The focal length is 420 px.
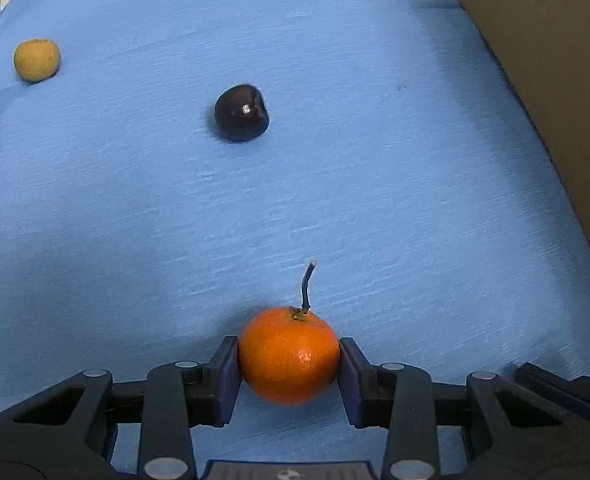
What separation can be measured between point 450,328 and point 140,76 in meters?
0.21

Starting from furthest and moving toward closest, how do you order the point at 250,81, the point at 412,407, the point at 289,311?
the point at 250,81
the point at 289,311
the point at 412,407

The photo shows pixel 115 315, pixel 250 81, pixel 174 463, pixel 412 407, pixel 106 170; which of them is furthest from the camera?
pixel 250 81

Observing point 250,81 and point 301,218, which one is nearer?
point 301,218

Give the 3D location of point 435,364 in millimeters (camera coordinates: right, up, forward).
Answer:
(63, -55, 174)

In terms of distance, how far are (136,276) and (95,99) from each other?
0.11 m

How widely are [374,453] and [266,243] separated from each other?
105mm

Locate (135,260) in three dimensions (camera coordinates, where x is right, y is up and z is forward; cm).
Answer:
(-7.2, -0.9, 18.1)

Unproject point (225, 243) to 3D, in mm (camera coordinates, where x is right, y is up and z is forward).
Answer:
(-31, -2, 187)

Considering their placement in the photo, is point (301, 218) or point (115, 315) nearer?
point (115, 315)

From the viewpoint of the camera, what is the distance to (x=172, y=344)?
16.9 centimetres

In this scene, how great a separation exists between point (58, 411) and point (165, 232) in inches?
4.66

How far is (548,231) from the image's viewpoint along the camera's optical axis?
20.1cm

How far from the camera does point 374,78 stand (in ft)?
0.74

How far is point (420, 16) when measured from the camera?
24.8 centimetres

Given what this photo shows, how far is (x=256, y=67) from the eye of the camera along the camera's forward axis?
0.726ft

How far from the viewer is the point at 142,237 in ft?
0.60

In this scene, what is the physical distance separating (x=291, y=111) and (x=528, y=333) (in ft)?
0.55

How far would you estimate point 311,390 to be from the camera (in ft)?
0.43

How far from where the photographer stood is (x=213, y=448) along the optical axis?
15.6 cm

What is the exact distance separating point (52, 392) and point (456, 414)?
0.10 m

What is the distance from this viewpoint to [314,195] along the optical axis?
19.9 centimetres

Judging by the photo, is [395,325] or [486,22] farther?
[486,22]
